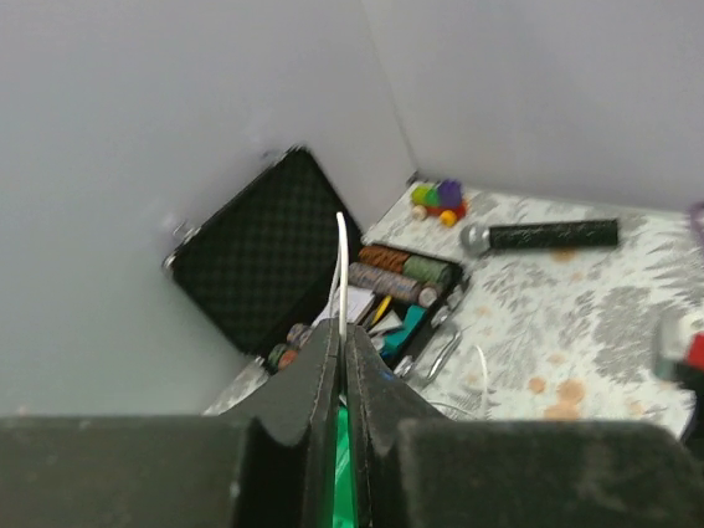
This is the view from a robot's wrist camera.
In terms of distance to the camera, which is greater: point (379, 145) or point (302, 377)? Format: JSON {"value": "point (379, 145)"}
Is point (8, 169) located more distant from the camera compared to point (568, 336)? Format: JSON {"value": false}
how much farther is point (431, 333) compared to point (83, 435)
Measure in centimetres. Format: JSON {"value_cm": 66.4}
How much distance separates the camera from point (653, 9)? Measure in centimetres. Format: JSON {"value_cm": 60.0}
How far is it from point (302, 377) over to point (653, 9)? Measure in centimetres. Format: JSON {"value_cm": 71.3}
How far off is point (379, 145) from point (83, 435)? Measure in centimetres. Format: JSON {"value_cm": 95.6}
Taking depth into account, what's the distance between point (431, 333) and point (8, 169)? Measure in centimetres. Format: JSON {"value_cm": 56.1}
